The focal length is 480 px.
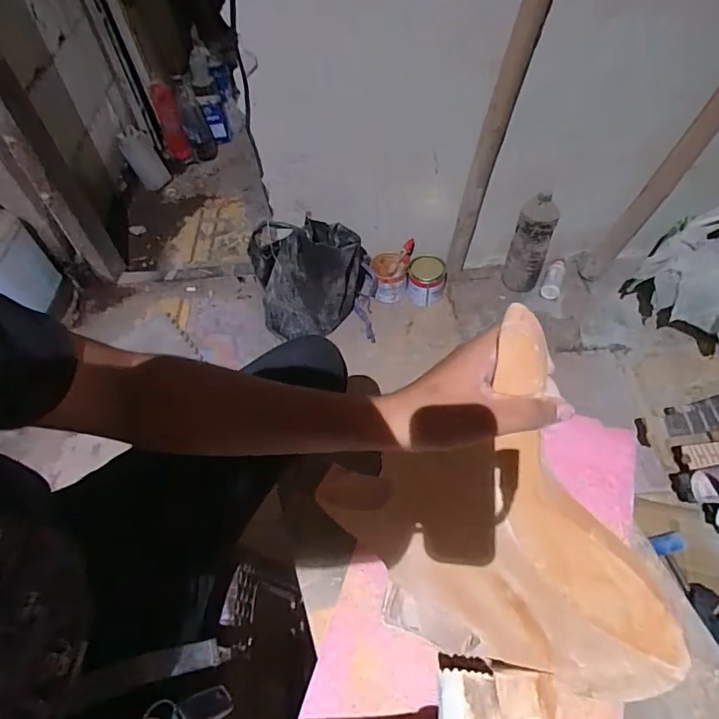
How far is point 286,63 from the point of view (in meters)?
1.002

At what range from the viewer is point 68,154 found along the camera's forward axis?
4.672 ft

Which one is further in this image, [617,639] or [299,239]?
[299,239]

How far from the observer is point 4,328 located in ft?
1.012

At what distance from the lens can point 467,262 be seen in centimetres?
148.4

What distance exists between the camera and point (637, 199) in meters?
1.307

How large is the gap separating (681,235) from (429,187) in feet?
2.003

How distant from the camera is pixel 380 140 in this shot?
115.7 centimetres

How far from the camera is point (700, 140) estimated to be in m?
1.167

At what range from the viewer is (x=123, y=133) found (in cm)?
165.0

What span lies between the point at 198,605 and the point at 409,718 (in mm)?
270

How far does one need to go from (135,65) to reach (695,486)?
205.8 centimetres

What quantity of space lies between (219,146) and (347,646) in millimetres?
1839

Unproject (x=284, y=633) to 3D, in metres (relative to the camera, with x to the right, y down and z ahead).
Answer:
(-0.118, 0.432, 0.764)

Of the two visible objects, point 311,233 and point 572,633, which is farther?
point 311,233

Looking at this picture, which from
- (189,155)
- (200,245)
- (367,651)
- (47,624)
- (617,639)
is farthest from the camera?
(189,155)

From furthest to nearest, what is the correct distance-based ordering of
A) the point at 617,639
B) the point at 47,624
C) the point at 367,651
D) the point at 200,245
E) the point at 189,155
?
1. the point at 189,155
2. the point at 200,245
3. the point at 367,651
4. the point at 617,639
5. the point at 47,624

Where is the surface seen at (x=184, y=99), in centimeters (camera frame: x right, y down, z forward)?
(-63.1, -93.6, 173.0)

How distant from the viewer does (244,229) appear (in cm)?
160.1

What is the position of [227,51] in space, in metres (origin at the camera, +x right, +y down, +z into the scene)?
(-0.542, -1.266, 1.973)

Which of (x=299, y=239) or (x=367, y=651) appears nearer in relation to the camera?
(x=367, y=651)

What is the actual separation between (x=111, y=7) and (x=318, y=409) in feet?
5.951

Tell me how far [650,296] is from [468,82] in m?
0.698
